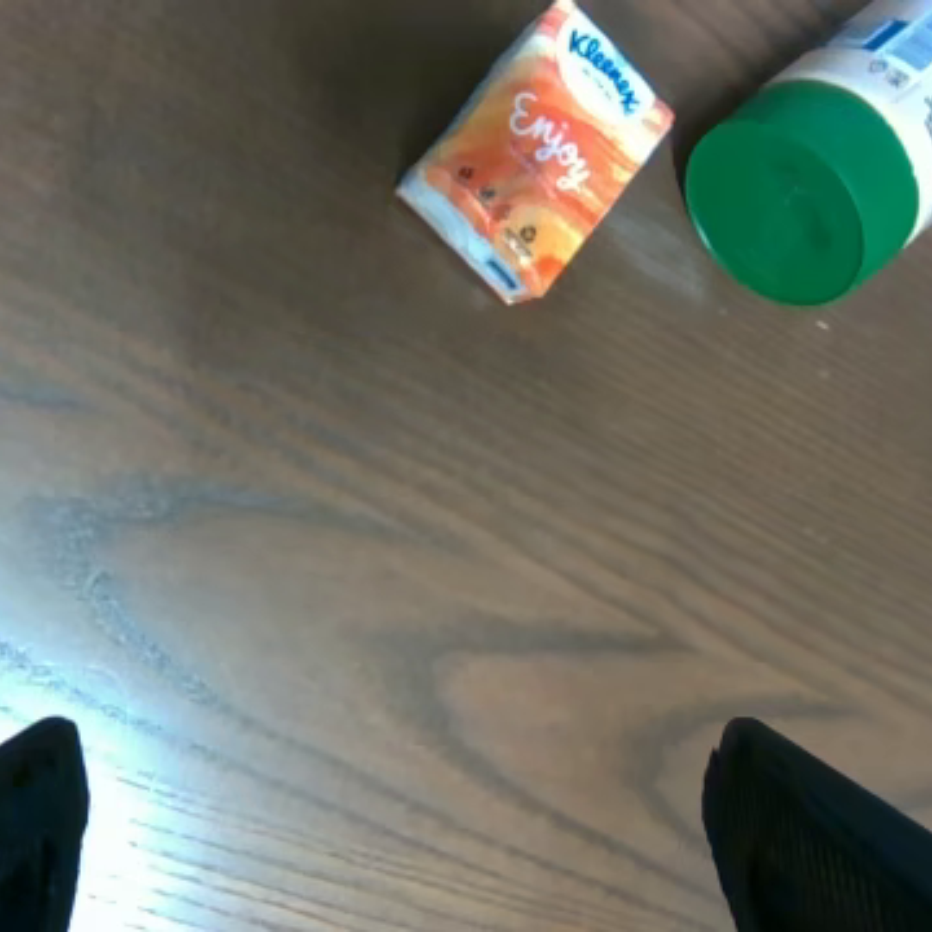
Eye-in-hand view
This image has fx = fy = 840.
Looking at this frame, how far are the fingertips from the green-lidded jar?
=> 0.231 metres
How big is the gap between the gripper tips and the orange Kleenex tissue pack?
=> 0.185 metres
